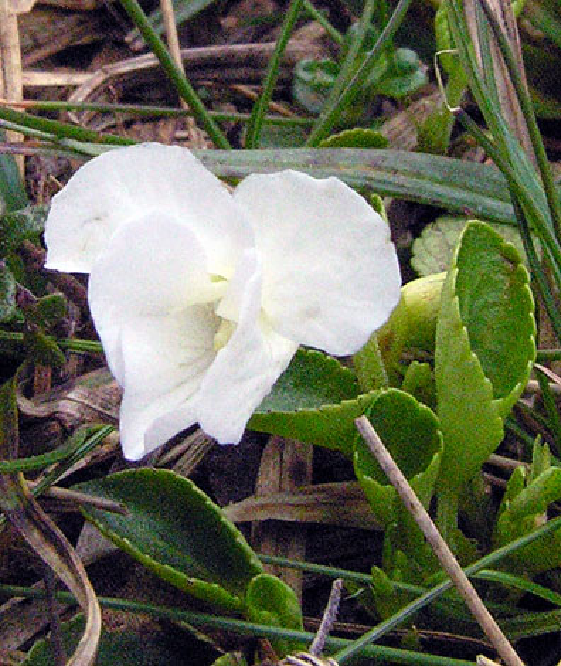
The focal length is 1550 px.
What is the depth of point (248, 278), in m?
0.095
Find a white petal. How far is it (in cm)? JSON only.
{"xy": [155, 323], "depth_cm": 9.9}
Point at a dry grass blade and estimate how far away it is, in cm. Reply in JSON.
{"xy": [278, 479], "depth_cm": 12.3}
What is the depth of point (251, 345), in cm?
9.4
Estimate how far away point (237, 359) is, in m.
0.093
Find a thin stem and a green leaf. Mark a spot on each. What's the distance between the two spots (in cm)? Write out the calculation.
Thin stem: pixel (150, 111), depth ~ 13.3 cm
Green leaf: pixel (384, 175), depth ~ 12.6 cm
Offset in the image plane ~ 2.1 cm
Depth offset = 13.3 - 12.6 = 0.7 cm
Distance = sqrt(offset in the image plane**2 + depth offset**2) = sqrt(2.1**2 + 0.7**2) = 2.2 cm
